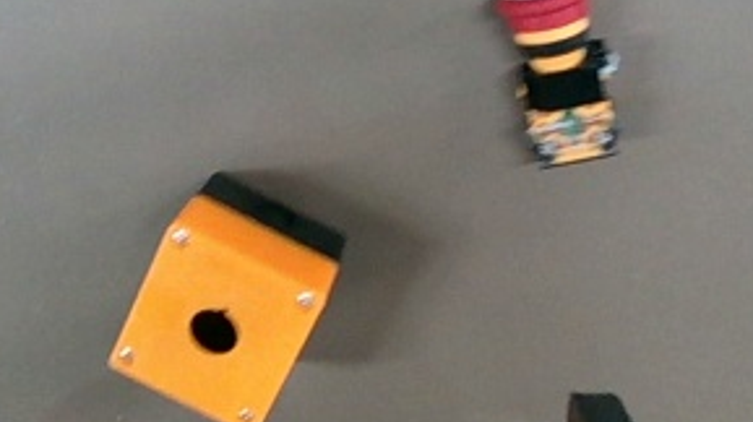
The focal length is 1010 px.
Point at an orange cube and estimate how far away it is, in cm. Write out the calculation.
Location: (225, 303)
Edges: (179, 401), (278, 203)
Apparent span = sqrt((278 - 179)^2 + (401 - 203)^2) = 221 px
Actual span: about 9.6 cm
Distance = focal length * actual span / apparent span = 1010 * 9.6 / 221 = 43.9 cm
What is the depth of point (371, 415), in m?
0.50
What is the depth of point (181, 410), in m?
0.51
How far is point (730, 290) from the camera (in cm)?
45.3
